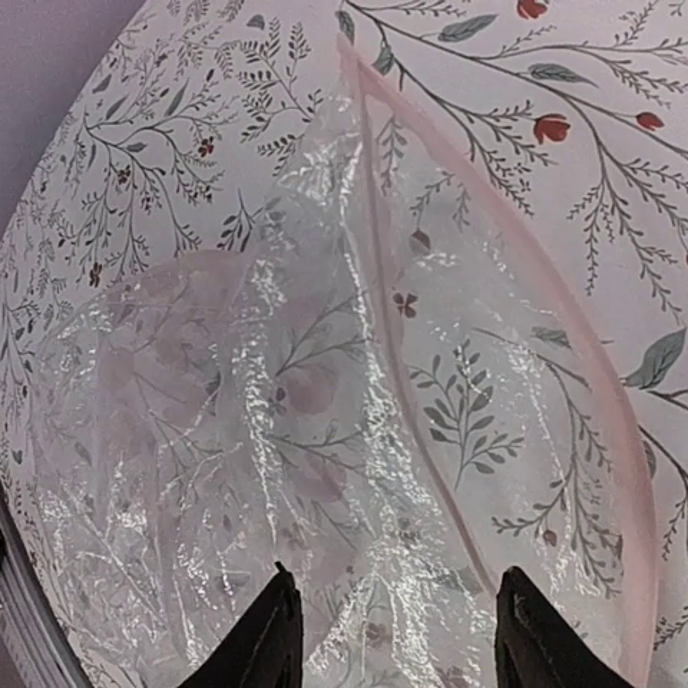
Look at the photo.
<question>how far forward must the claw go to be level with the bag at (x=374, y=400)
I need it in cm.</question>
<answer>10.7</answer>
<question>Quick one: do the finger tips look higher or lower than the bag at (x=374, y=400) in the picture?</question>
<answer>lower</answer>
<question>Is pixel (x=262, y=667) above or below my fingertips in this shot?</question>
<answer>below</answer>
